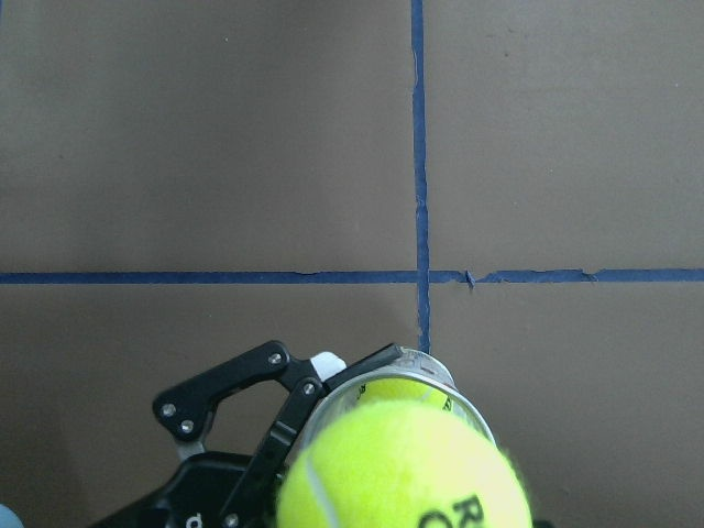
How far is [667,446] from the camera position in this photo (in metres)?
0.385

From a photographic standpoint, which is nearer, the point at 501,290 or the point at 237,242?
the point at 501,290

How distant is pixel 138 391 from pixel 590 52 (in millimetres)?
473

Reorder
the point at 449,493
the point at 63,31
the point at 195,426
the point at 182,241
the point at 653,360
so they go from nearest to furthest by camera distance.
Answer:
1. the point at 449,493
2. the point at 195,426
3. the point at 653,360
4. the point at 182,241
5. the point at 63,31

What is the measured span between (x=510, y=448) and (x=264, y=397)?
0.657ft

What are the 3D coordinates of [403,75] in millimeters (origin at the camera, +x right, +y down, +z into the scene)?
(43, -160, 435)

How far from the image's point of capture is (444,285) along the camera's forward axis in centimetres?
41.4

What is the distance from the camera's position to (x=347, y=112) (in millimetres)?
437

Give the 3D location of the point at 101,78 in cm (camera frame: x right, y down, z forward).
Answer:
(-23.0, -16.8, 46.4)

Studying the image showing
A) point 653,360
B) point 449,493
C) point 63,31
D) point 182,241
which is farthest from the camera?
point 63,31

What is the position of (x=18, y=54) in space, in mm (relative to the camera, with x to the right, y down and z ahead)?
(-315, -196, 475)

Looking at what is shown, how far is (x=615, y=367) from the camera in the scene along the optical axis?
1.293ft

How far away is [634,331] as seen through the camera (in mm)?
395

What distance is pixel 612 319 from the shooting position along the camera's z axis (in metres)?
0.398

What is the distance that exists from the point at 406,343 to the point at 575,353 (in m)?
0.132

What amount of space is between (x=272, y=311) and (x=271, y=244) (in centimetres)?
5.7

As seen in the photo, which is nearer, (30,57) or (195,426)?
(195,426)

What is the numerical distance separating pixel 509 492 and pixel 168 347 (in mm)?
352

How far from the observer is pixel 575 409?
1.293 ft

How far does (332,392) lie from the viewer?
0.213 metres

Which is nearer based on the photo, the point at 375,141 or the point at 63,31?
the point at 375,141

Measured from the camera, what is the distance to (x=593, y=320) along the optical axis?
1.310 ft
